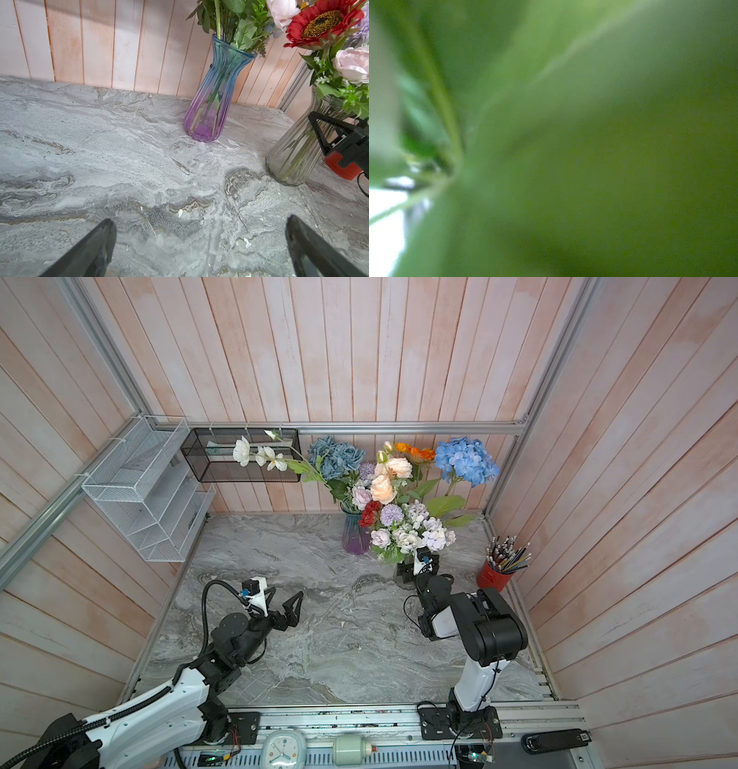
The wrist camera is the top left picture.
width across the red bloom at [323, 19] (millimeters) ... 60
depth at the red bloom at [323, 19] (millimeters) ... 235
